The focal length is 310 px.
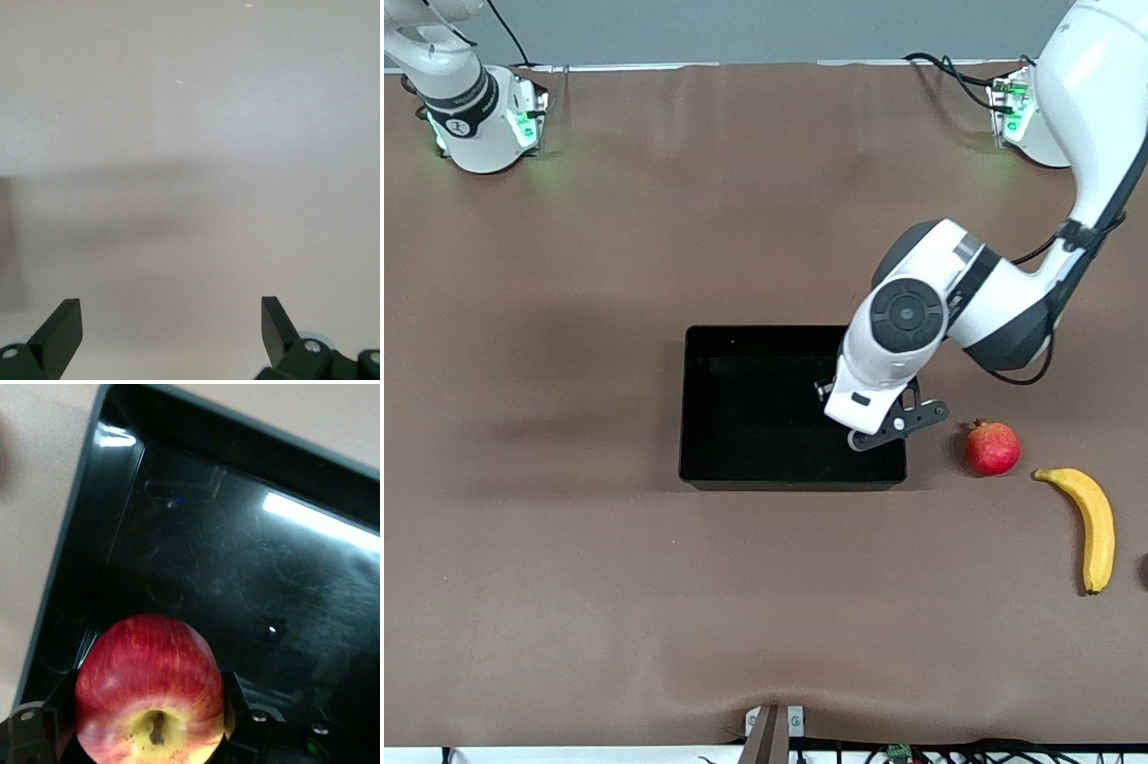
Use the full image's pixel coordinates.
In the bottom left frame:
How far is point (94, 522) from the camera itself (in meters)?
0.175

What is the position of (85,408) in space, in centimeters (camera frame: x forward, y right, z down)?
(21.8, -7.5, -12.0)

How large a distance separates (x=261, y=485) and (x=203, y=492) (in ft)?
0.144

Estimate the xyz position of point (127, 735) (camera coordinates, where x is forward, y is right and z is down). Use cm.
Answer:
(12.5, -2.6, 6.8)

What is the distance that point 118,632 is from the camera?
14.1 cm

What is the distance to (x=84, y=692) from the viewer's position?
12.4cm

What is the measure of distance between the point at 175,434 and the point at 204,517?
0.212ft

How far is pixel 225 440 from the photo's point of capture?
0.168 m

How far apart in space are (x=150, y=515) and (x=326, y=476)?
12.6cm

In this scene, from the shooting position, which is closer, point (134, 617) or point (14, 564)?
point (134, 617)

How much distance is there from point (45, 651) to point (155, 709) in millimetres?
91

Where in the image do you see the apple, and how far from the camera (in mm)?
(150, 681), 121 mm

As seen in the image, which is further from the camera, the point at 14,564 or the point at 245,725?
the point at 14,564

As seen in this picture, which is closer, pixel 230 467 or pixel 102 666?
pixel 102 666

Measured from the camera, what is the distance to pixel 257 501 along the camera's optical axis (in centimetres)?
23.7

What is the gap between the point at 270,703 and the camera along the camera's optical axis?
287 millimetres

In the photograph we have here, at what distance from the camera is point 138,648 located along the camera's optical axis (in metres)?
0.129

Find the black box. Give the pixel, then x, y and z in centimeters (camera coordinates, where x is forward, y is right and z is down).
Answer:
(232, 557), at (24.8, 3.3, -1.3)

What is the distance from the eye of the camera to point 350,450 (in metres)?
0.228
